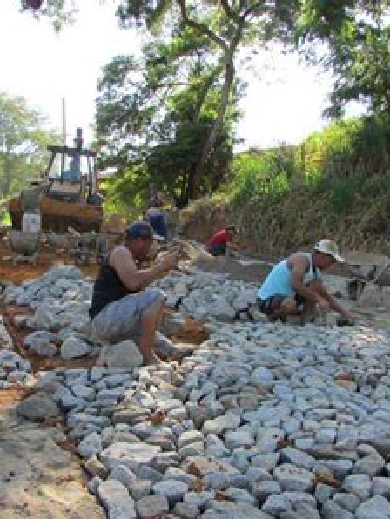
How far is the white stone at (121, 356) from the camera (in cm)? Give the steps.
Endpoints: (104, 356), (142, 356)
Real span ≈ 26.4 cm
Span in the image = 142 - 104 = 38 px
Focal length ≈ 660 px
Depth = focal length * real span / span in the image = 660 * 26.4 / 38 = 458.5 cm
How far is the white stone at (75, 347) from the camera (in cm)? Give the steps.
Endpoints: (59, 348), (92, 348)
Real span ≈ 25.0 cm
Span in the image = 92 - 59 = 33 px
Depth = focal length * real span / span in the image = 660 * 25.0 / 33 = 500.0 cm
